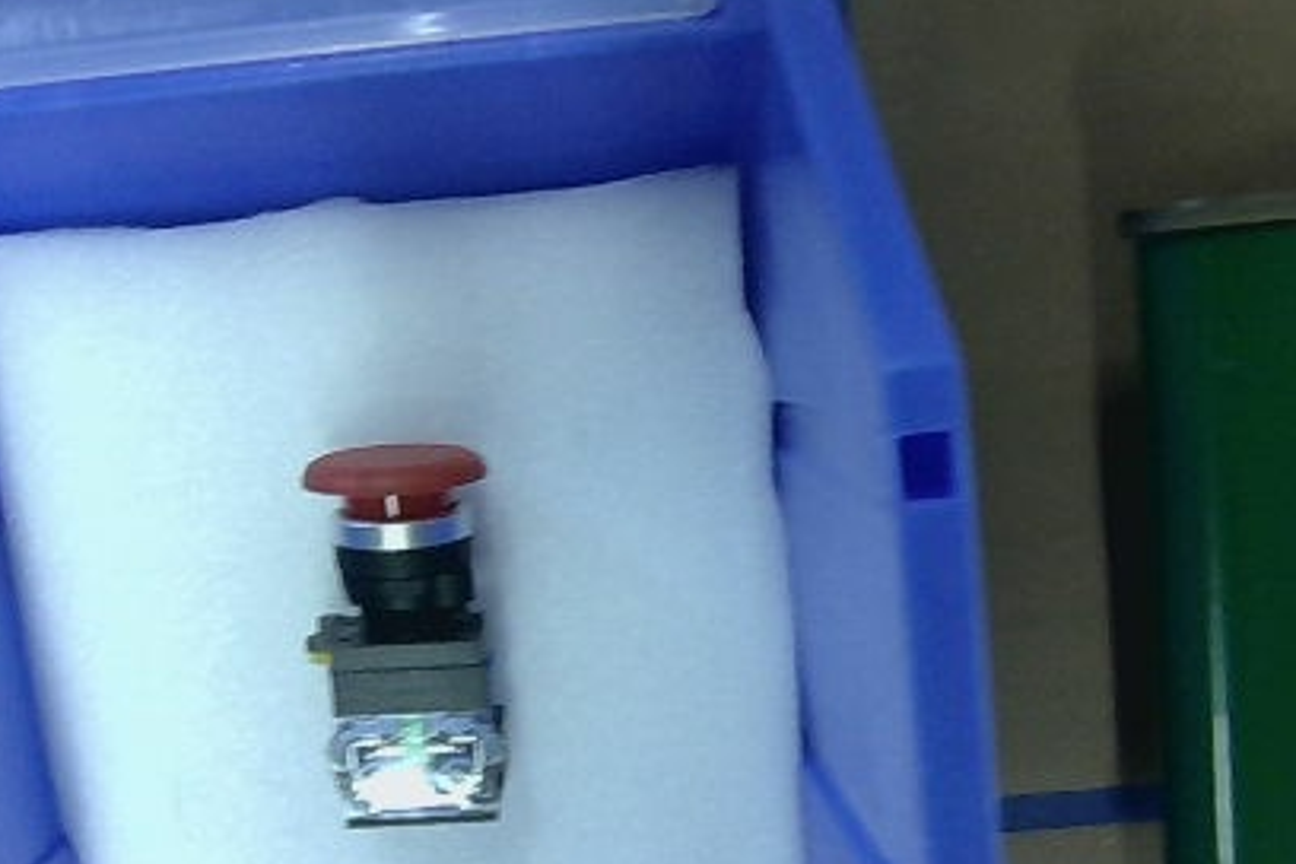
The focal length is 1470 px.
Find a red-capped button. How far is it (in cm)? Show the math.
Pixel: (408, 481)
Endpoints: (303, 482), (474, 482)
Span in the image = 474 - 303 = 171 px
True span ≈ 3.5 cm
Distance = focal length × true span / span in the image = 1470 × 3.5 / 171 = 30.1 cm
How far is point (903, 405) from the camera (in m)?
0.218
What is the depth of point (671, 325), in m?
0.320
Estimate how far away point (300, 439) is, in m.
0.324
